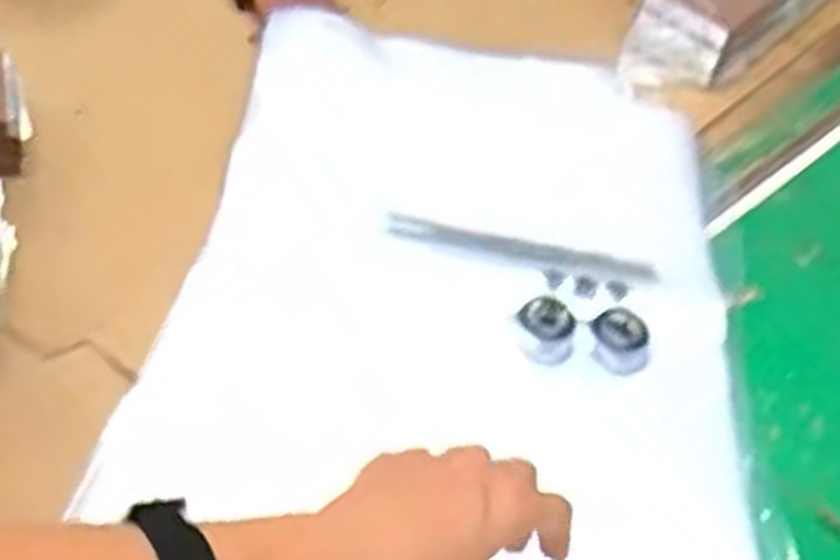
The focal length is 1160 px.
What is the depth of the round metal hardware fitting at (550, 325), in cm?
72.2
